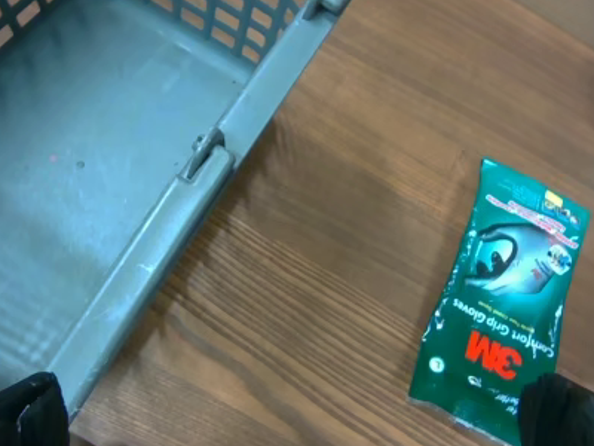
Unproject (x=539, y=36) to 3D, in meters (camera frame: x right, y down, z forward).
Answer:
(0.338, -0.259, 0.666)

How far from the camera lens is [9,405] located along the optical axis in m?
0.078

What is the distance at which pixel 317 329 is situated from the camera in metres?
0.447

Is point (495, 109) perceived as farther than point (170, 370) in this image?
Yes

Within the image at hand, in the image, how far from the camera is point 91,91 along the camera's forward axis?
0.461m

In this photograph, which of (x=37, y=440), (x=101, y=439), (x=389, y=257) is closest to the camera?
(x=37, y=440)

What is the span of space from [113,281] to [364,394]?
33.8 centimetres

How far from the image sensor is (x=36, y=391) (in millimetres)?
85

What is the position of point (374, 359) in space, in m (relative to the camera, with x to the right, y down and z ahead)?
(0.073, 0.128, 0.450)

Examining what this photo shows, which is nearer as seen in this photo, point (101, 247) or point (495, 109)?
point (101, 247)

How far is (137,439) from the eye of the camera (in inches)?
15.08

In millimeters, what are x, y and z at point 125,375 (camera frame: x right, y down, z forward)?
(-142, 126, 397)

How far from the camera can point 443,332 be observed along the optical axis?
0.463 meters

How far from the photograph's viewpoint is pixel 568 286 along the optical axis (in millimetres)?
503

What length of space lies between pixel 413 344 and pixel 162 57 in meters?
0.380

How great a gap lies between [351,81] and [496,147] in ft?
0.632

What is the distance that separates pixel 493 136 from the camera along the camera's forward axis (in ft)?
1.906

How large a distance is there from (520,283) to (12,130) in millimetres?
509

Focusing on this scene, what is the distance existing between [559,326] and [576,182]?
201 mm

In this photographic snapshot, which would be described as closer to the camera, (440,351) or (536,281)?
(440,351)

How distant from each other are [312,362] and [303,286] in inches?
2.77

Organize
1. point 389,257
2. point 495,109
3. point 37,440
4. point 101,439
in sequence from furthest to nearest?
point 495,109
point 389,257
point 101,439
point 37,440

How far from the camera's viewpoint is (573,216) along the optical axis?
537 millimetres
